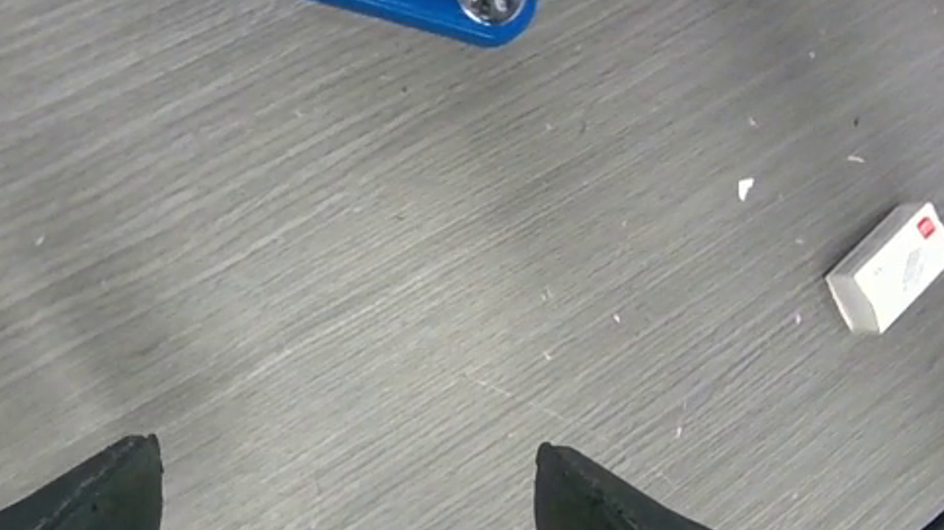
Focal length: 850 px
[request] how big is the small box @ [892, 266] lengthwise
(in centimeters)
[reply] 5.8 cm
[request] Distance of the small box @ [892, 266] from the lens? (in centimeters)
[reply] 35.8 cm
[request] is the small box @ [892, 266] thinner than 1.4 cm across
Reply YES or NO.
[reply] NO
